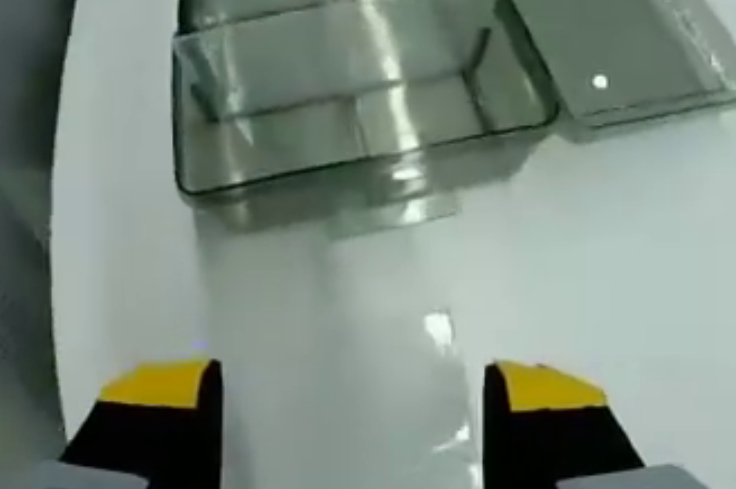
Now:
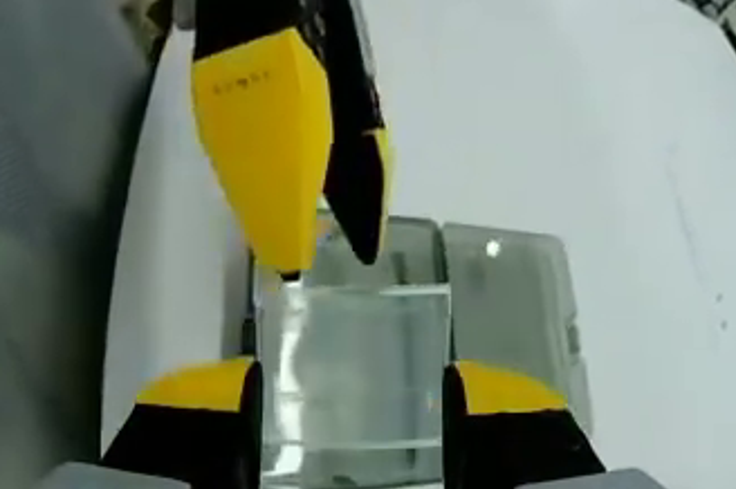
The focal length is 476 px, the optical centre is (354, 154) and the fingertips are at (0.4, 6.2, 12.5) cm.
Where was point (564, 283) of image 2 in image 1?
out of view
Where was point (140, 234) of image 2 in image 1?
[82, 21]
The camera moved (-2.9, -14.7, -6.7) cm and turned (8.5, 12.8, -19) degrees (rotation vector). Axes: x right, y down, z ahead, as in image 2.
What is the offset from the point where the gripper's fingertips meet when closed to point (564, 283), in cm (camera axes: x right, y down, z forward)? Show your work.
In image 1: out of view, so can't triangulate
Depth by eye ~ 32.0 cm
Right of the camera ~ 15.6 cm
Down from the camera ~ 9.6 cm
From the fingertips = (right, down, depth) - fingertips = (15.6, 9.6, 32.0) - (0.4, 6.2, 12.5) = (15.2, 3.4, 19.5) cm
Would the fingertips close on that exact spot? no
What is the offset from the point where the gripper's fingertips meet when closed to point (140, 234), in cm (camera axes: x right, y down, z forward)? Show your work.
In image 1: (82, 21)
Lens distortion: too large to triangulate
Depth by eye ~ 27.1 cm
Right of the camera ~ -13.3 cm
Down from the camera ~ 5.0 cm
From the fingertips = (right, down, depth) - fingertips = (-13.3, 5.0, 27.1) - (0.4, 6.2, 12.5) = (-13.7, -1.2, 14.6) cm
Would the fingertips close on that exact spot? no
